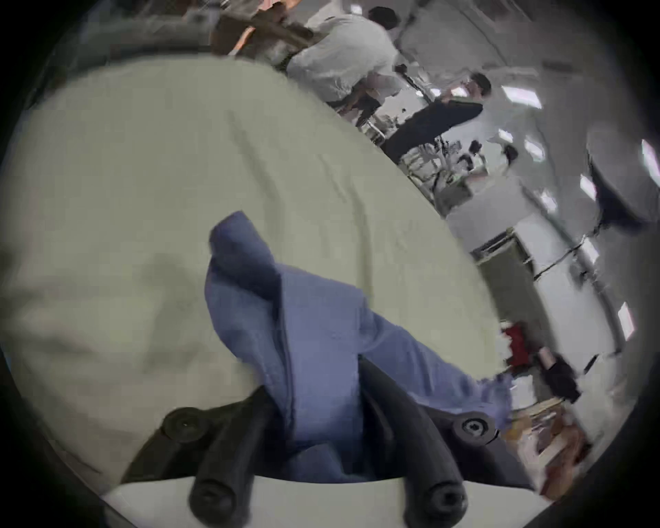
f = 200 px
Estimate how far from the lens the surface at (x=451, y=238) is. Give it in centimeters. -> About 96.9 centimetres from the camera.
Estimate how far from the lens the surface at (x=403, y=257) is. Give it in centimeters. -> About 37.4 centimetres from the camera.
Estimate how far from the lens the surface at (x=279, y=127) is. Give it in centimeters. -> About 34.2 centimetres from the camera.
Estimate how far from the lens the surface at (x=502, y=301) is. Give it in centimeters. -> About 96.8 centimetres from the camera.
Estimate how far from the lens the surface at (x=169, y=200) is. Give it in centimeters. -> About 13.6 centimetres from the camera.
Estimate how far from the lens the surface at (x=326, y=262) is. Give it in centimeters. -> About 22.6 centimetres from the camera.
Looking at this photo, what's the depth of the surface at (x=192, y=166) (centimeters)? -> 16.6 centimetres from the camera.
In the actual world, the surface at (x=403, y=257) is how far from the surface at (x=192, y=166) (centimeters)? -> My estimate is 37.8 centimetres.
